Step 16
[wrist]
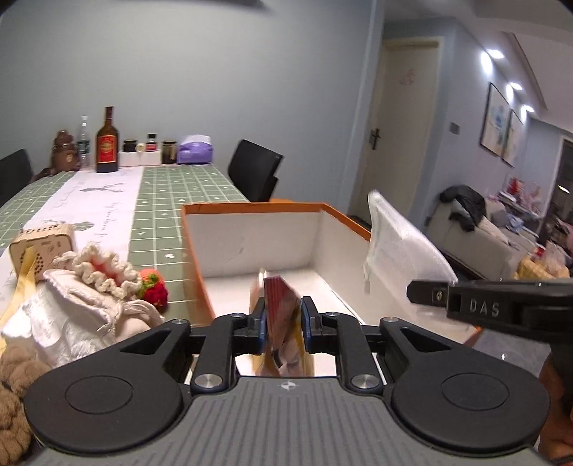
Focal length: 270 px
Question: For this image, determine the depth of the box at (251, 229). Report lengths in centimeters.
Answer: 37.1 cm

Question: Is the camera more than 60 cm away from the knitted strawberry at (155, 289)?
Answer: No

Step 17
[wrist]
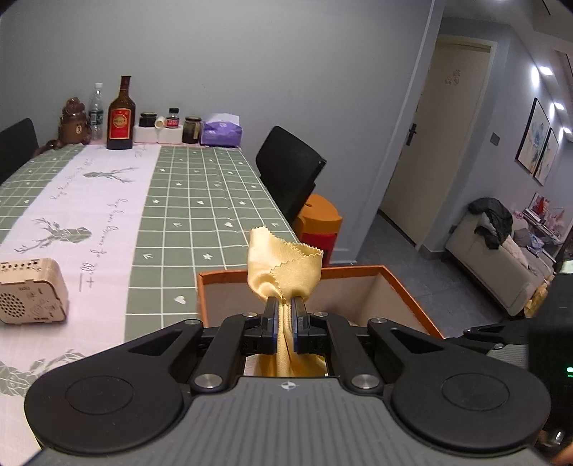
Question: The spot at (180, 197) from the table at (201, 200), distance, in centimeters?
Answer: 4.8 cm

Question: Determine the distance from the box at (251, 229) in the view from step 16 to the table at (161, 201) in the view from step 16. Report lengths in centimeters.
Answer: 38.1 cm

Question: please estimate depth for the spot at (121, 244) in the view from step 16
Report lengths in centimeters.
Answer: 41.2 cm

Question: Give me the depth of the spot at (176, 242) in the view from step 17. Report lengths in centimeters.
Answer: 42.6 cm

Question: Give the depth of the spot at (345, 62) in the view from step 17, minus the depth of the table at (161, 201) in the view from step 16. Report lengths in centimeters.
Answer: 34.5 cm

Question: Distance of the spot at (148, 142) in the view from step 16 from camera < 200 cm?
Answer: Yes

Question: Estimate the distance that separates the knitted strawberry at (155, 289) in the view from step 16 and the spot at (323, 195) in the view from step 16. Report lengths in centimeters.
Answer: 136.8 cm

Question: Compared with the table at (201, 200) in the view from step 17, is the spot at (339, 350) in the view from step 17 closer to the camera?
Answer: Yes

